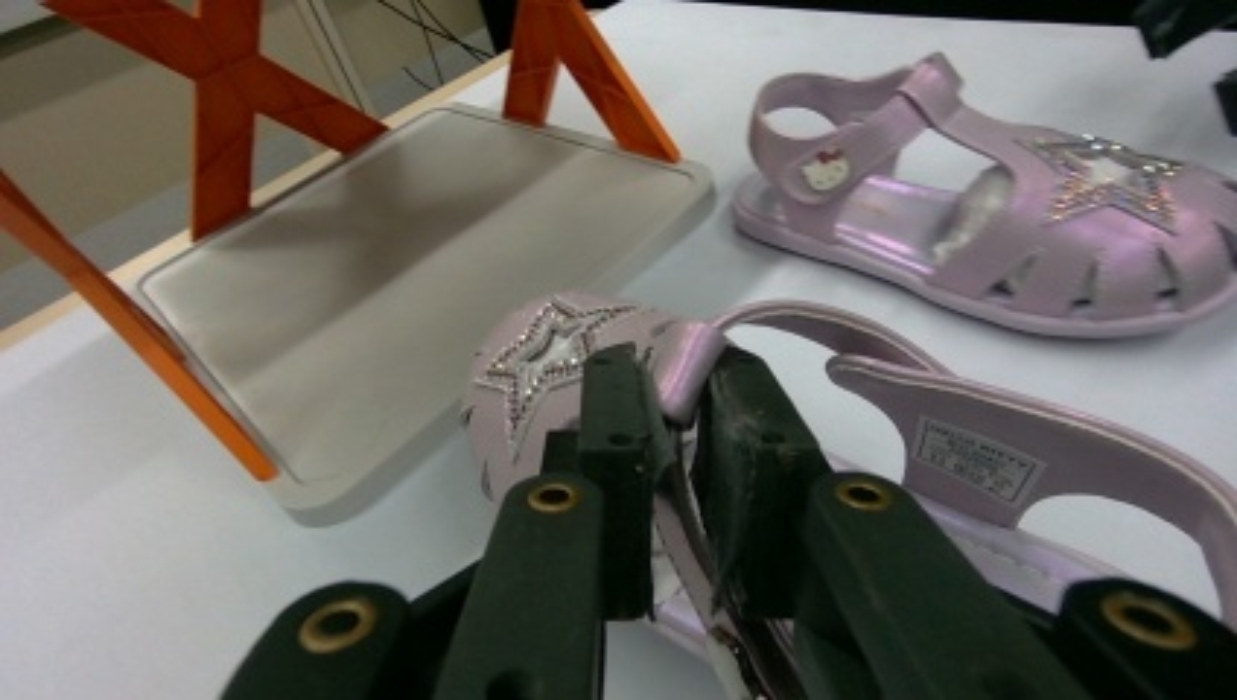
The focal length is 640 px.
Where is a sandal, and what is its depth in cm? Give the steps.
Location: (1080, 249)
Edges: (955, 310), (1021, 126)
Span in pixels = √((1021 - 955)² + (310 - 126)²) = 195 px
Physical span ≈ 6.4 cm
Distance = focal length · physical span / span in pixels = 640 · 6.4 / 195 = 21.0 cm
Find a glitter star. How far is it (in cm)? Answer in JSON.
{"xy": [1115, 176], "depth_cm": 19.7}
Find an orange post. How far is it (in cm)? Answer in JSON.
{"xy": [555, 36], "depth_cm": 32.7}
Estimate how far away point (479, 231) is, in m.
0.326
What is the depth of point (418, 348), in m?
0.268
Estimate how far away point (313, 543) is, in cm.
21.9
